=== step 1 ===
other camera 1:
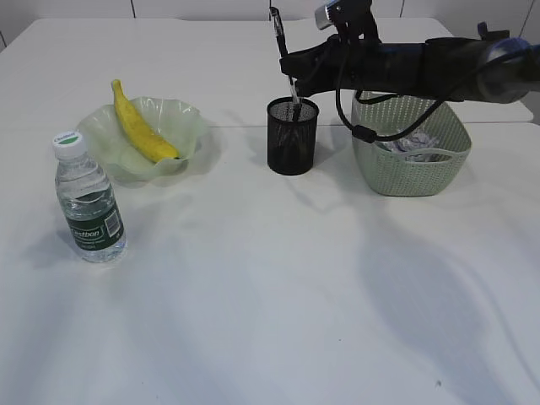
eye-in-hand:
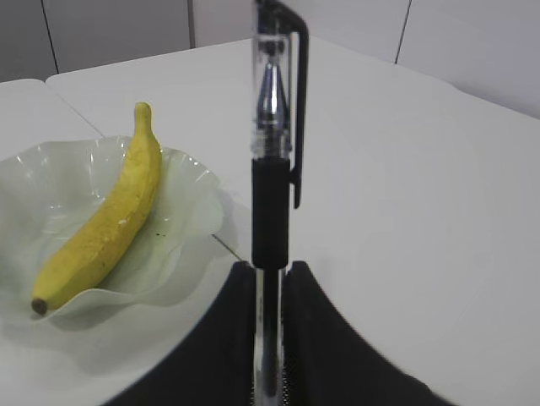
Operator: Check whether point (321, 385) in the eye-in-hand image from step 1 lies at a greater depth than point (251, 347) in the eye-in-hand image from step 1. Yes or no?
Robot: no
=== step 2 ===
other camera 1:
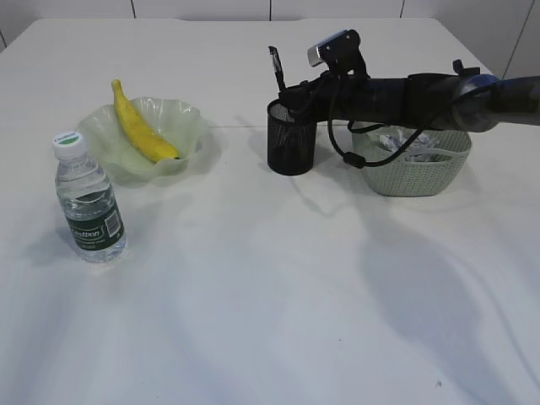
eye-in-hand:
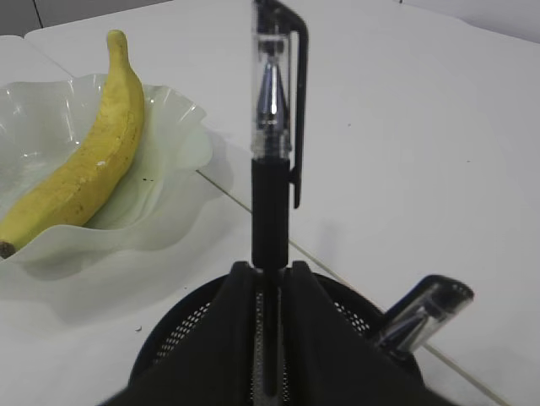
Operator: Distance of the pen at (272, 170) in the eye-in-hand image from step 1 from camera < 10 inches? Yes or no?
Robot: yes
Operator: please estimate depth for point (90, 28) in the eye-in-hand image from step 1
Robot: approx. 50.2 inches
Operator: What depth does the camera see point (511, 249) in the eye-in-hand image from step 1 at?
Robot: approx. 16.1 inches
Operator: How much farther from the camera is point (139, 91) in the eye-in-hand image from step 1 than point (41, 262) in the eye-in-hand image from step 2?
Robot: 15.2 inches
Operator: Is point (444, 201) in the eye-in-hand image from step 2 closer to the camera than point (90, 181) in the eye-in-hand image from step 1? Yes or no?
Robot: yes
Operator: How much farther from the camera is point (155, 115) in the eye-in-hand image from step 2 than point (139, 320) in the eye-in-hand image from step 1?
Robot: 2.0 inches
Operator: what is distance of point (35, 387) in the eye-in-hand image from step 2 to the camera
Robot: approx. 8.6 inches
